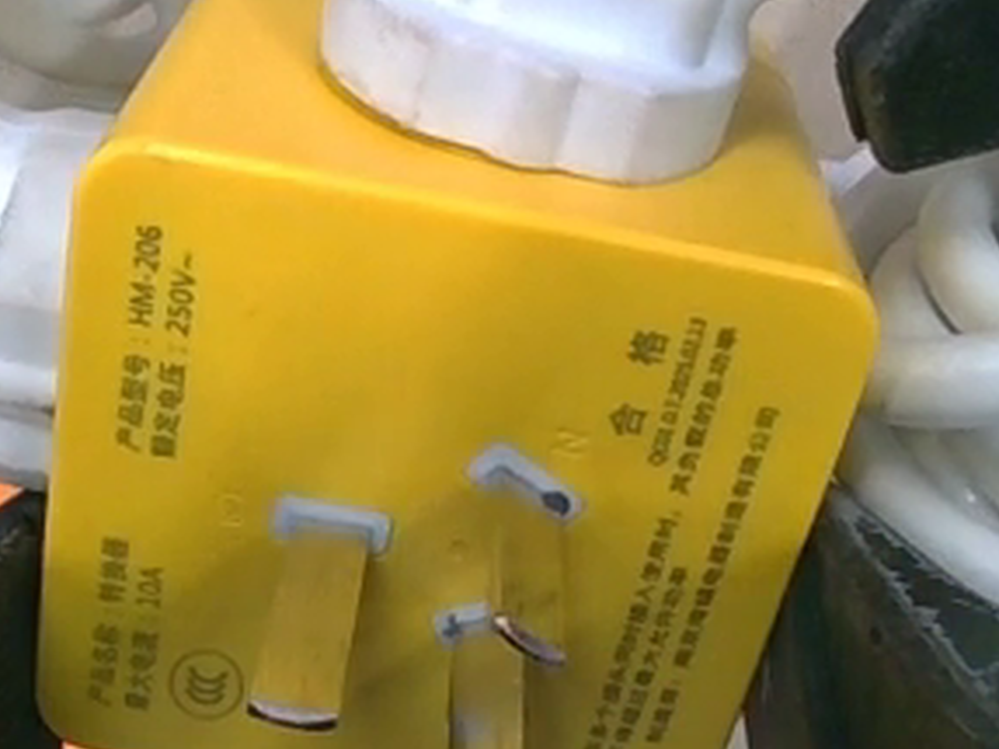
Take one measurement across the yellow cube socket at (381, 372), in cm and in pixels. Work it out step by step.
Real size ≈ 5.8 cm
Endpoints: (66, 318), (838, 451)
Size in pixels = √((838 - 66)² + (451 - 318)²) = 783 px
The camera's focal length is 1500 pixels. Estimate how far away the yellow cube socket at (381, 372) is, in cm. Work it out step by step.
Distance from the camera = focal length × real size / size in pixels = 1500 × 5.8 / 783 = 11.1 cm
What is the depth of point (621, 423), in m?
0.113
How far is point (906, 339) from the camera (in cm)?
12.4
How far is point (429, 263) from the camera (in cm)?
10.7
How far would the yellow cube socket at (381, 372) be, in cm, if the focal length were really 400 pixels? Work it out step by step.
Distance from the camera = focal length × real size / size in pixels = 400 × 5.8 / 783 = 3.0 cm
